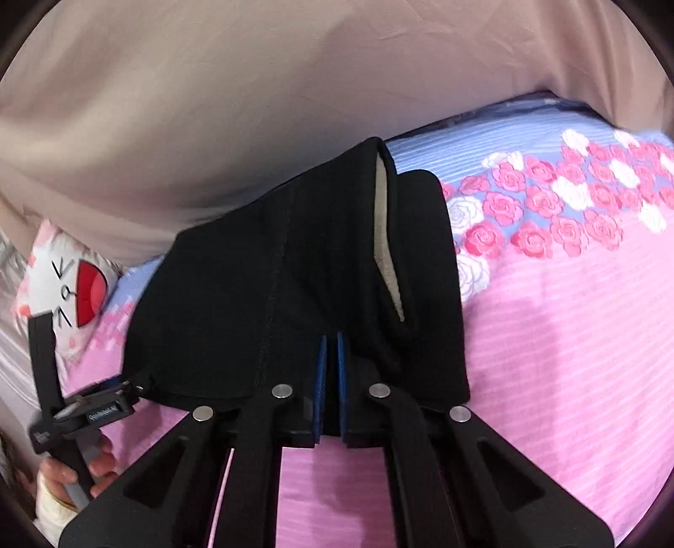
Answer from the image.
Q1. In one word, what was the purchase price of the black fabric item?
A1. Unknown

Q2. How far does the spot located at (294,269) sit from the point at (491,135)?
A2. Approximately 21.3 cm.

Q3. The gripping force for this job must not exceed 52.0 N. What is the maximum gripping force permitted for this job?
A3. 52.0 N

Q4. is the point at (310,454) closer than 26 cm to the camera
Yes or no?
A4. yes

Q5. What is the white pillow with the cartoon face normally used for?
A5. It is normally used to support the head or body while a person rests.

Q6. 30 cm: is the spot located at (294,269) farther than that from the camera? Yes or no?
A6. no

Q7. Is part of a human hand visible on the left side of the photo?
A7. Yes, part of a human hand is visible on the left side.

